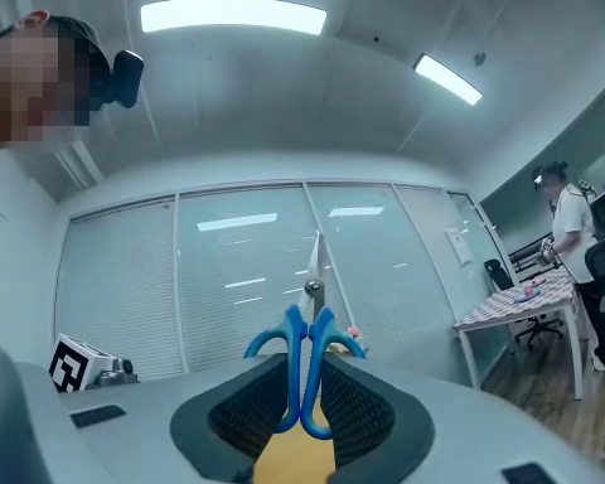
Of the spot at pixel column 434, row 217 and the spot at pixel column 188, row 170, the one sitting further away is the spot at pixel column 434, row 217.
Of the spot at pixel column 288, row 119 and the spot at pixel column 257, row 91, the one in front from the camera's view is the spot at pixel column 257, row 91.
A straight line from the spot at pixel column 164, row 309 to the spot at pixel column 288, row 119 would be 7.9 ft long.
